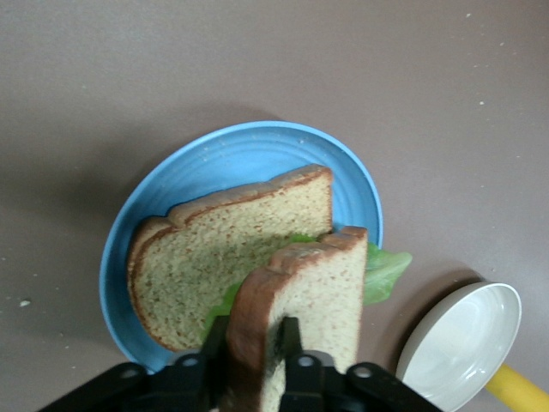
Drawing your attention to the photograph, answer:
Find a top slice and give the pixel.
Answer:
(309, 318)

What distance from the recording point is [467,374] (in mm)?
451

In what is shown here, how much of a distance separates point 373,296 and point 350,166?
9.9cm

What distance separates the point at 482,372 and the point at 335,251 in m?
0.42

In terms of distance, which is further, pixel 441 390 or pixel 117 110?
pixel 441 390

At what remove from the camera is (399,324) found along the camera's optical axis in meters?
0.36

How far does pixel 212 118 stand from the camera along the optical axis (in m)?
0.20

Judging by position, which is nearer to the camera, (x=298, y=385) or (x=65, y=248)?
(x=298, y=385)

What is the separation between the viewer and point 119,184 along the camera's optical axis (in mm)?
193

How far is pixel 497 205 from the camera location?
1.182 ft

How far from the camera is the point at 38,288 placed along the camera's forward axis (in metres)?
0.19

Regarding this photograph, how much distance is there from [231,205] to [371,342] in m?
0.24

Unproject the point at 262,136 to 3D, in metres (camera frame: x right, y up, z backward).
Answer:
(-0.009, 0.045, -0.205)

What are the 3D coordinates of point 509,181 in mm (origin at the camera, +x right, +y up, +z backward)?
(251, 30, -355)

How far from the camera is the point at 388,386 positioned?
0.333ft

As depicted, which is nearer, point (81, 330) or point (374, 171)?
point (81, 330)

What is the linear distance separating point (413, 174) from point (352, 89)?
102mm

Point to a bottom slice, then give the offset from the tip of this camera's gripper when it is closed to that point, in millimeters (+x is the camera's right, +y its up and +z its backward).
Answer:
(215, 257), offset (-29, 32, -47)

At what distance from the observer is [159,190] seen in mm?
193
